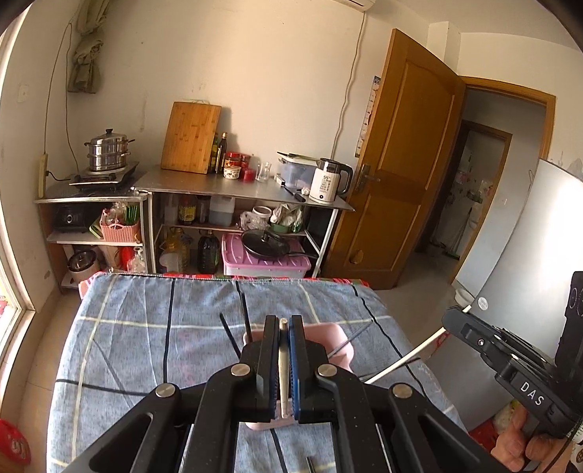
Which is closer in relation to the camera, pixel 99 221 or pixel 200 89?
pixel 99 221

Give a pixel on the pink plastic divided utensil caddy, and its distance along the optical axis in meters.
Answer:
(338, 338), 0.340 meters

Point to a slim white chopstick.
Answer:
(283, 372)

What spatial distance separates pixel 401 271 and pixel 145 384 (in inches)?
83.08

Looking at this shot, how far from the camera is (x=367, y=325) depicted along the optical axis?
55.5cm

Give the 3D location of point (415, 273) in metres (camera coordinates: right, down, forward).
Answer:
(1.443, 0.397, 2.529)

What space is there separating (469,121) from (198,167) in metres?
3.141

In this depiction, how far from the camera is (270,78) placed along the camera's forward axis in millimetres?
1316

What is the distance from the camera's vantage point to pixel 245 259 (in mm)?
1398

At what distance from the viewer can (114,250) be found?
4.138ft

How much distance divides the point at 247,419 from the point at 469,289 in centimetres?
310.3

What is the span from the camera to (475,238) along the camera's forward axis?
2238mm

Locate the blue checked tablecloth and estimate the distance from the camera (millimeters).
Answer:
(131, 338), 357 millimeters

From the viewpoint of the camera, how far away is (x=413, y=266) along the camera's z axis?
266.2 cm

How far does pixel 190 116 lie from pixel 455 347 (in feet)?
6.198

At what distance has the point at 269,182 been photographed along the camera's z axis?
151.2 cm

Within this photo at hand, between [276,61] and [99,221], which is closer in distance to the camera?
[99,221]

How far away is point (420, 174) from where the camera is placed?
5.034 ft

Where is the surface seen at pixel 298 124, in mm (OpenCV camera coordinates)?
(48, -761, 1515)

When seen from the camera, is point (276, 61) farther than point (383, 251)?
No
